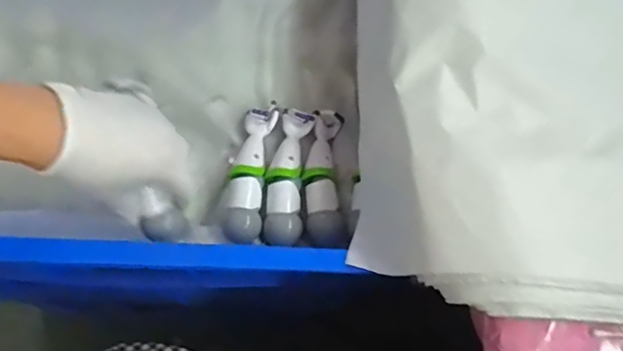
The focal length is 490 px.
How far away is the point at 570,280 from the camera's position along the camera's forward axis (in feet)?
1.05

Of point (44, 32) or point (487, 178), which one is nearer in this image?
point (487, 178)

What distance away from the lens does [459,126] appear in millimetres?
376

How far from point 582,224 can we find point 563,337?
78 millimetres

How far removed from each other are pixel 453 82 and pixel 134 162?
25.0 cm

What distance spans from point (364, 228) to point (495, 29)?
19.8 cm

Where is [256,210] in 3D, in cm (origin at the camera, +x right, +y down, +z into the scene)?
(-5.1, 3.2, 45.1)

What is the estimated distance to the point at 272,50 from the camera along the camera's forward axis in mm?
518

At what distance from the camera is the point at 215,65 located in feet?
1.63

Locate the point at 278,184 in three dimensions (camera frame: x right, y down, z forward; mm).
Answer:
(-31, 8, 457)

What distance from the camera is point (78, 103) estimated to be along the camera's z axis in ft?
1.01

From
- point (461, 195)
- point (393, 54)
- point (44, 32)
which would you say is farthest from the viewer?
point (44, 32)

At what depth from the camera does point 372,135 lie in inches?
16.38

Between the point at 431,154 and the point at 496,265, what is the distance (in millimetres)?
91

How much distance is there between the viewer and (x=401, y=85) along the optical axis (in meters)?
0.39

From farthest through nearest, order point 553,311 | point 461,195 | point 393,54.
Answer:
point 393,54 → point 461,195 → point 553,311

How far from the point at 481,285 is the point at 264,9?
0.36 m

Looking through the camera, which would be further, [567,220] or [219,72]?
[219,72]

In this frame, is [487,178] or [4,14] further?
[4,14]

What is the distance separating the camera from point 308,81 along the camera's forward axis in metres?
0.52

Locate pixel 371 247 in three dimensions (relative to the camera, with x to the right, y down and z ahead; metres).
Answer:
(0.047, 0.057, 0.385)

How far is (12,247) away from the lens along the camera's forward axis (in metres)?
0.37

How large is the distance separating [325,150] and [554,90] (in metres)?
0.21
